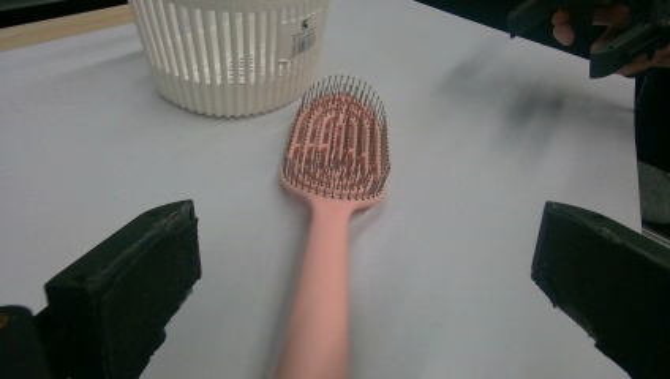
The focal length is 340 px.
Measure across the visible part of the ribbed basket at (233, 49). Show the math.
Actual size ≈ 13.1 cm
Edge pixels: (147, 58), (318, 58)
Size in the image = 318 − 147 = 171 px
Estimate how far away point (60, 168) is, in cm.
21.6
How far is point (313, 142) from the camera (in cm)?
25.3
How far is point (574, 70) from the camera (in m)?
0.456
